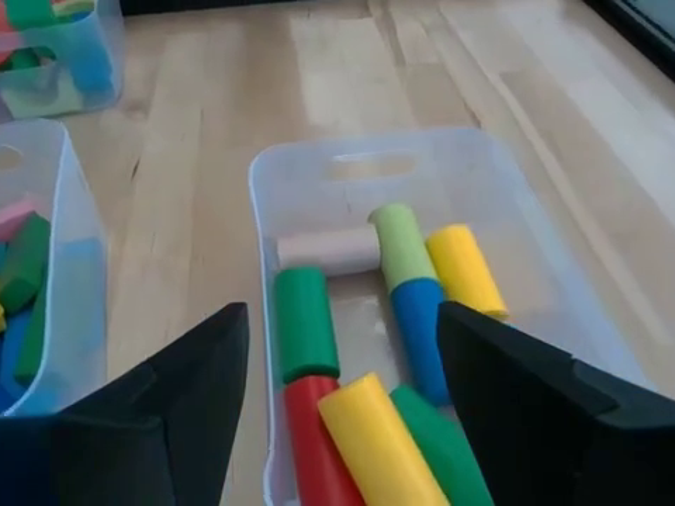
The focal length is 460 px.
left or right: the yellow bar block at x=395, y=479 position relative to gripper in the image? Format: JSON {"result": "right"}
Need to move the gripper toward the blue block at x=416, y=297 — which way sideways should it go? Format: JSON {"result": "right"}
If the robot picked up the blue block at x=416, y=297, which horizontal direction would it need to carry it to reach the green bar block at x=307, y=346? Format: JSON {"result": "left"}
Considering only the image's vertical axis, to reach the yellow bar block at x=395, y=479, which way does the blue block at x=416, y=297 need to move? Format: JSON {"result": "down"}
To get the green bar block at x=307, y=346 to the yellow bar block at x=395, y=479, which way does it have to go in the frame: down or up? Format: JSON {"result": "down"}
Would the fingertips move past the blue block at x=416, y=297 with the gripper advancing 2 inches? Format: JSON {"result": false}
